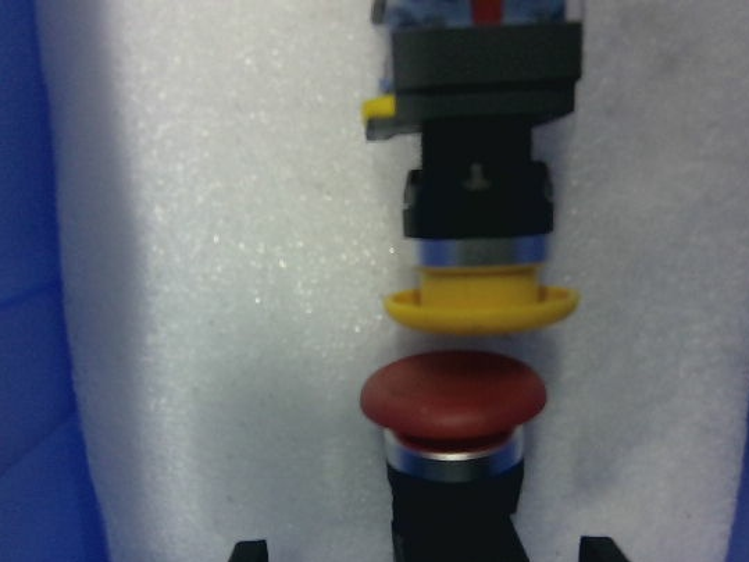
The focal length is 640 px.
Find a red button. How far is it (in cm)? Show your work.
Pixel: (457, 395)
Opposite edges: (361, 395), (545, 395)
Size in pixels = 545 - 361 = 184 px
Real size ≈ 3.8 cm
Depth = focal length * real size / size in pixels = 640 * 3.8 / 184 = 13.2 cm
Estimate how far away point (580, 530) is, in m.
0.169
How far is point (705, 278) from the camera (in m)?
0.153
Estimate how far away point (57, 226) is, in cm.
14.6
